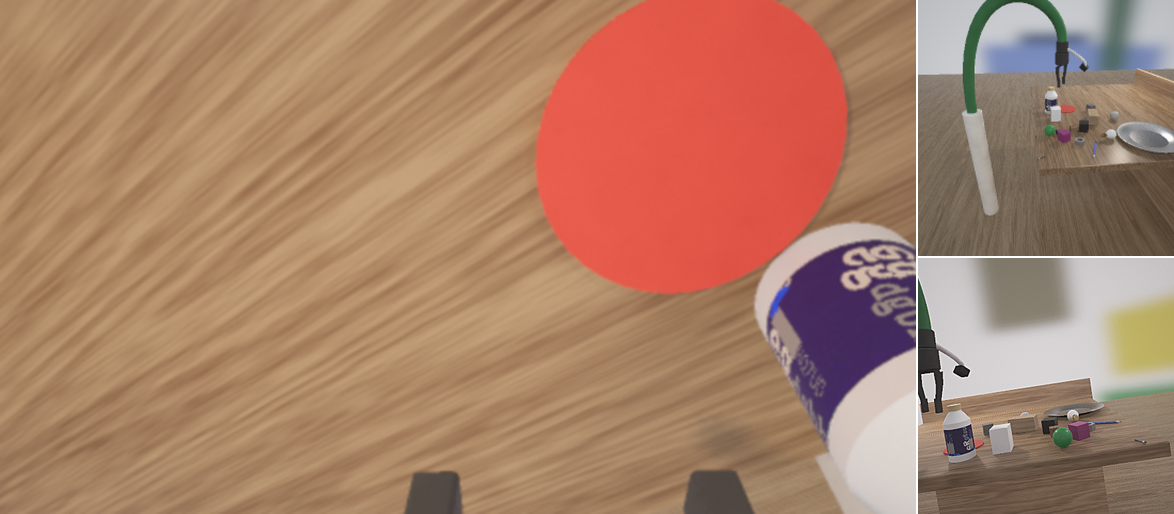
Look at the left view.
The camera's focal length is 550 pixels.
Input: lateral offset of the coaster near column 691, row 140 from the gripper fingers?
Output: 1.7 inches right.
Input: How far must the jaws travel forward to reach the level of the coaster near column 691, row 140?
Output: 4.0 inches.
